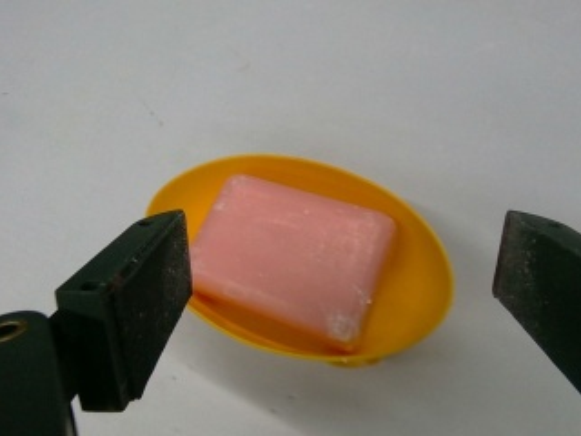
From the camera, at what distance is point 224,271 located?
0.155 metres

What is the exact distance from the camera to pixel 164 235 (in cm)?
8.5

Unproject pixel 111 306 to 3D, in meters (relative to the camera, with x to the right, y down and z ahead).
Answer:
(-0.029, 0.014, 0.066)

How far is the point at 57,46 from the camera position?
348 millimetres

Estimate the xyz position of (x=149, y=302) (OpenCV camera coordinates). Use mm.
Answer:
(-27, 16, 77)

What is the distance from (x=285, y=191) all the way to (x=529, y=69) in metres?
0.174

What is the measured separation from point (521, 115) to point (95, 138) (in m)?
0.277

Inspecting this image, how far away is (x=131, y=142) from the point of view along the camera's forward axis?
0.275 metres

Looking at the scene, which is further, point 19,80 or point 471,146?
point 19,80

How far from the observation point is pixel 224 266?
15.6 cm

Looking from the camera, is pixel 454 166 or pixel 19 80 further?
pixel 19 80

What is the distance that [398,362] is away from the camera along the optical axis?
174 mm

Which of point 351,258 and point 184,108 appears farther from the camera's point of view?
point 184,108

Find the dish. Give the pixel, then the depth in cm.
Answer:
(420, 282), 14.4 cm

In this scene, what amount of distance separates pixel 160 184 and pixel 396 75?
0.164 meters

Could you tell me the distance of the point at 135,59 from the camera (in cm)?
31.5

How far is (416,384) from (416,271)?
2.24 inches

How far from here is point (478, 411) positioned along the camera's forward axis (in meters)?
0.159
